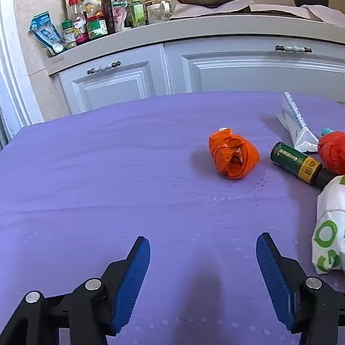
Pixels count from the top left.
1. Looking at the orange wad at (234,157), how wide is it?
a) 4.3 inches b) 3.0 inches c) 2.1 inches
c
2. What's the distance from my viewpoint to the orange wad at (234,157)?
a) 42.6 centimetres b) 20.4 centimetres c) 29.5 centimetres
b
